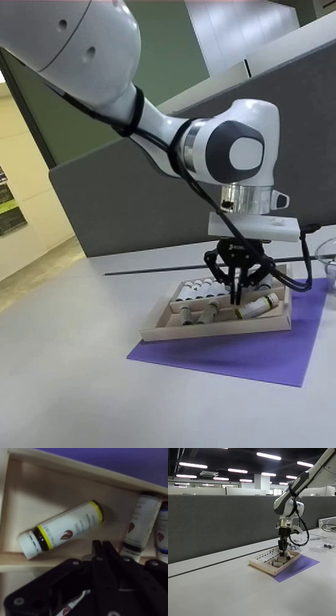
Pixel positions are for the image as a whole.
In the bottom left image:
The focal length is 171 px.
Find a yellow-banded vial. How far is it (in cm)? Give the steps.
Pixel: (70, 526)
Edge pixels: (20, 547), (102, 511)
Size in the image = √((102 − 20)² + (547 − 511)²) = 90 px
Real size ≈ 8.2 cm
Distance = focal length × real size ÷ size in the image = 171 × 8.2 ÷ 90 = 15.6 cm
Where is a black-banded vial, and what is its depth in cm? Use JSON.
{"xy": [139, 522], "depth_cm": 18.7}
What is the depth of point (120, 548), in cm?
20.2
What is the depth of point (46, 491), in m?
0.151
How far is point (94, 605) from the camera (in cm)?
8.5
